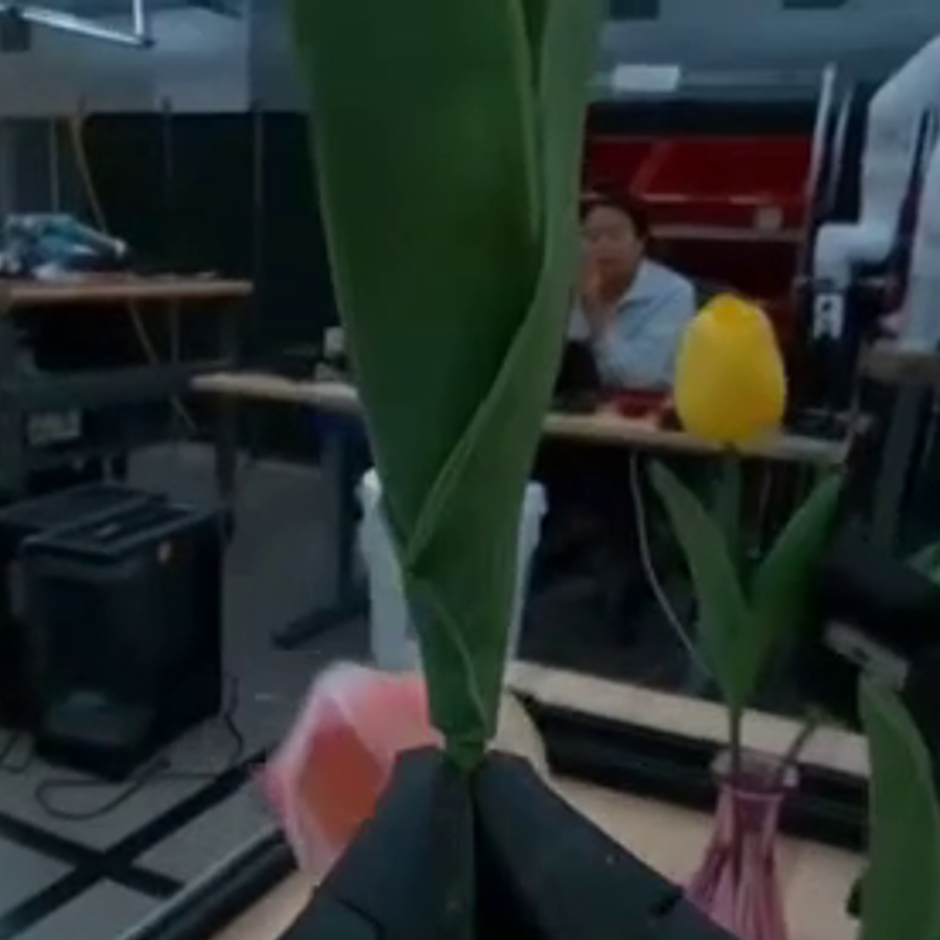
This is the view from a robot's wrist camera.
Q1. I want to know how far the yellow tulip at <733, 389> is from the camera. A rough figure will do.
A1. Somewhere near 35 centimeters.

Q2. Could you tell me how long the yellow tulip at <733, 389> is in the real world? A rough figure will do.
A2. It measures roughly 5 centimeters.

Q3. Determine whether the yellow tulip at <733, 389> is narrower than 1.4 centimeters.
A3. No

